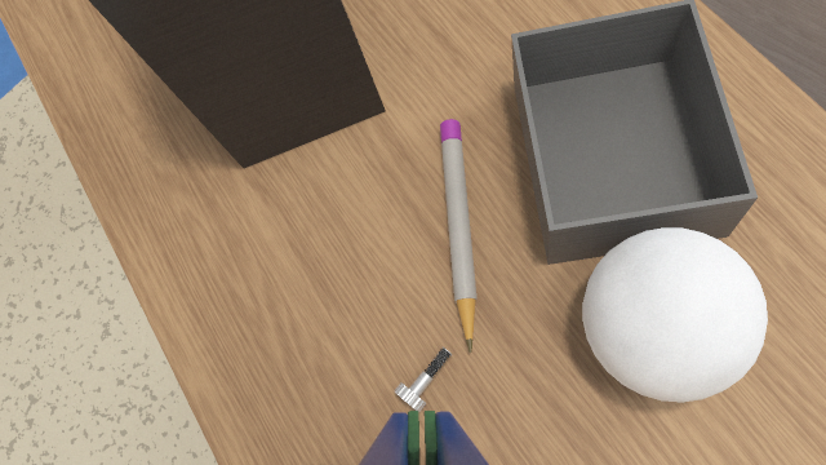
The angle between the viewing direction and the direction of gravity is 23 degrees.
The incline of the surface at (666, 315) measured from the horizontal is 22 degrees.
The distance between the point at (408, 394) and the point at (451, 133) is 12.8 cm.
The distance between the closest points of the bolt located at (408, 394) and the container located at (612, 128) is 6.1 cm.
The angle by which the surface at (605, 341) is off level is 66 degrees.
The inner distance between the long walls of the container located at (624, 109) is 7.6 cm.
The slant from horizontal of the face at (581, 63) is 90 degrees.
